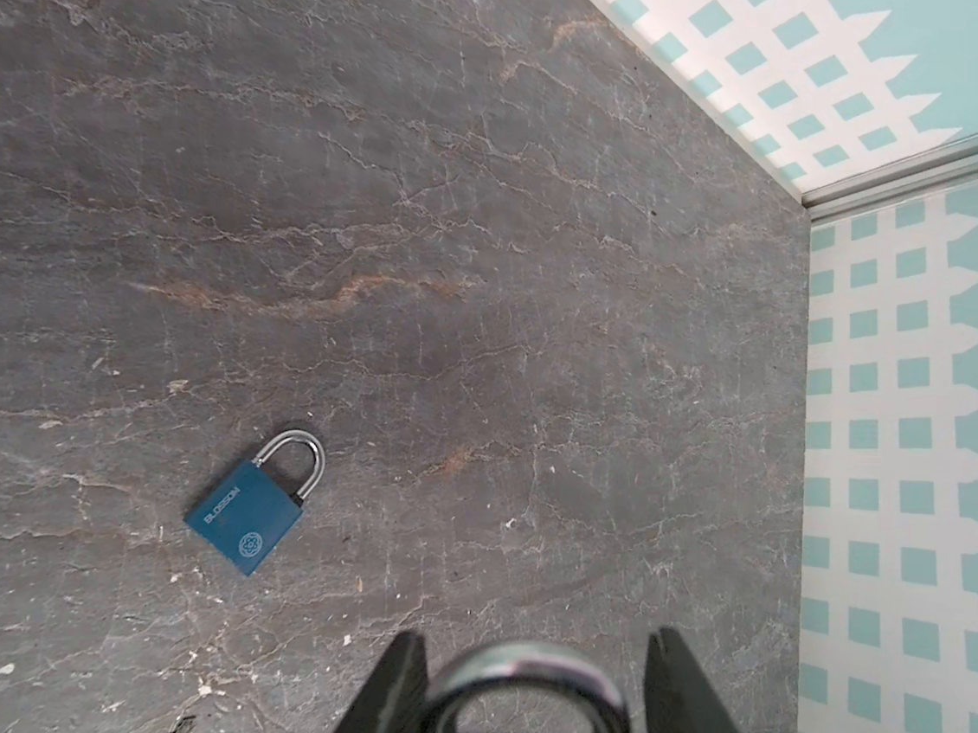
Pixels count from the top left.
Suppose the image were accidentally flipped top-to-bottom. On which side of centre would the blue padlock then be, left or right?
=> left
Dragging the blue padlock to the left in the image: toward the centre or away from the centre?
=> away from the centre
